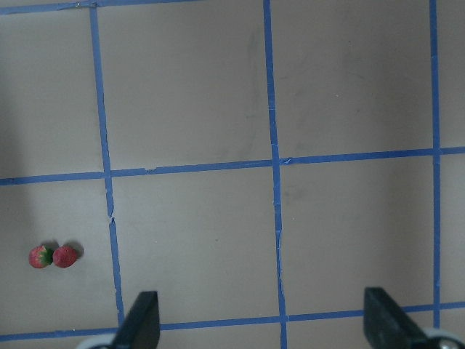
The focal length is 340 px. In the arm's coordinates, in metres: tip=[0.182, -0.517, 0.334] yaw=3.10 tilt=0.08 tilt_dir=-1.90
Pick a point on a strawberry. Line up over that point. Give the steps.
Strawberry: pixel (41, 254)
Where the gripper would land: (239, 209)
Error right in the picture: about -0.280 m
Error up in the picture: about -0.054 m
Picture right, in the arm's axes = (cos(yaw), sin(yaw)) = (cos(3.10), sin(3.10)) = (-0.999, 0.042)
Picture up, in the arm's axes = (-sin(yaw), cos(yaw)) = (-0.042, -0.999)
Move = error right * picture right + error up * picture up = -0.280 * (-0.999, 0.042) + (-0.054) * (-0.042, -0.999) = (0.282, 0.042) m
Target = tip + move = (0.182, -0.517) + (0.282, 0.042) = (0.464, -0.475) m
Distance to move = sqrt(0.282^2 + 0.042^2) = 0.285 m
Lined up to begin with (within 0.02 m)? 0.285 >= 0.02, so no
